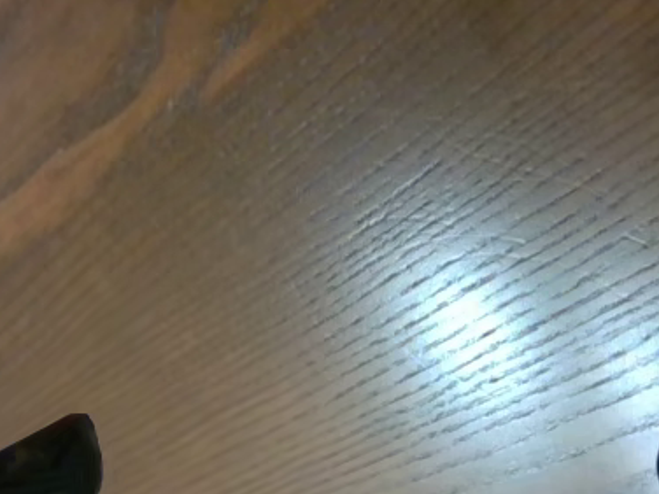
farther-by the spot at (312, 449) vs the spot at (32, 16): 45 mm
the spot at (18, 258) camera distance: 207 mm
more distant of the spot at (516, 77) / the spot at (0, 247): the spot at (0, 247)
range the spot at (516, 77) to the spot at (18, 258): 175 mm
